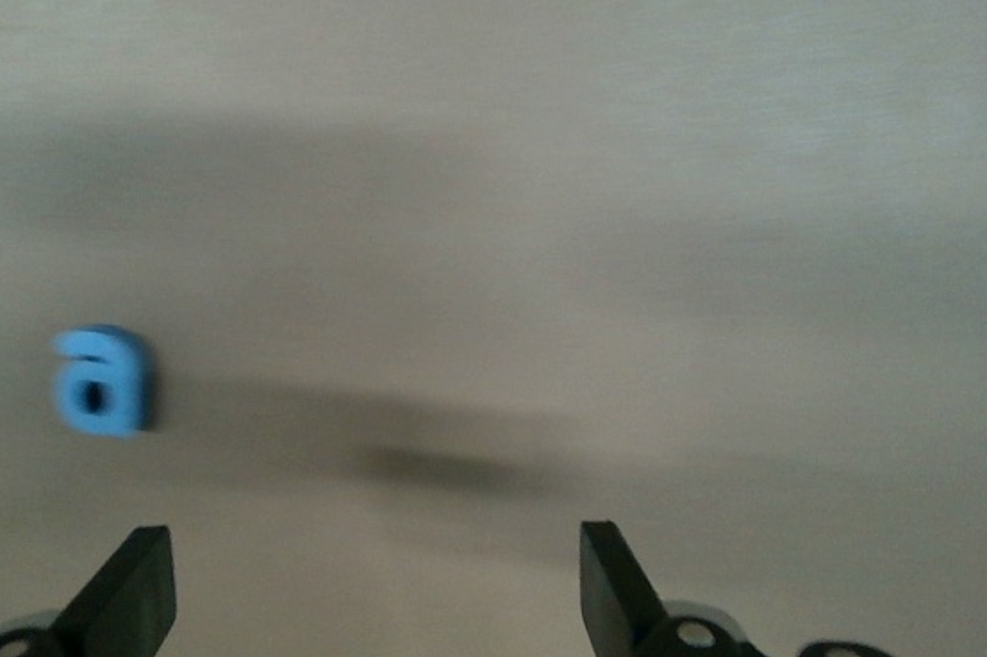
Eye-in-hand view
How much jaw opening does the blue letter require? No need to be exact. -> ~0.03 m
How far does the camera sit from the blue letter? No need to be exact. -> ~0.21 m
